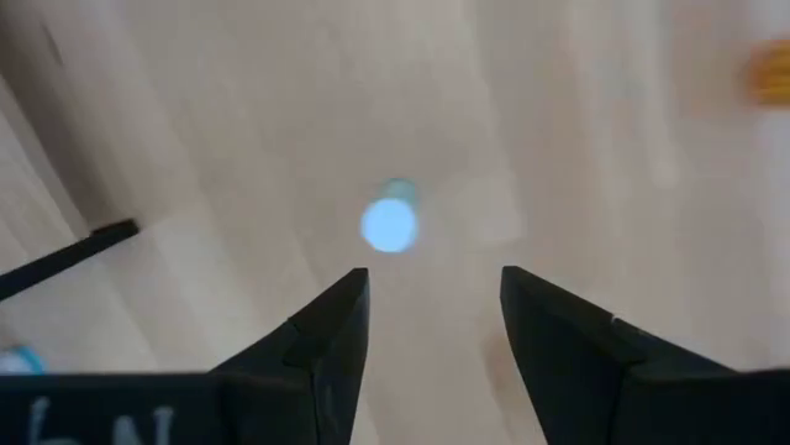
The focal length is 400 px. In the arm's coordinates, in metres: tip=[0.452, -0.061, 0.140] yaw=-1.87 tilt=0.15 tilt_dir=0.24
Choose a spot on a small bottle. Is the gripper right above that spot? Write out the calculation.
Small bottle: pixel (390, 225)
Going straight down, the gripper lands at: (430, 197)
Offset right in the picture ≈ -0.019 m
Offset up in the picture ≈ -0.002 m
Picture right, in the arm's axes = (cos(yaw), sin(yaw)) = (cos(-1.87), sin(-1.87)) = (-0.295, -0.956)
Picture up, in the arm's axes = (-sin(yaw), cos(yaw)) = (0.956, -0.295)
Move = offset right × picture right + offset up × picture up = -0.019 × (-0.295, -0.956) + (-0.002) × (0.956, -0.295) = (0.004, 0.019) m
Goal = tip + move = (0.452, -0.061) + (0.004, 0.019) = (0.456, -0.042) m
Distance to move = √(0.004² + 0.019²) = 0.019 m
Lined up (within 0.02 m)? 0.019 < 0.02, so yes
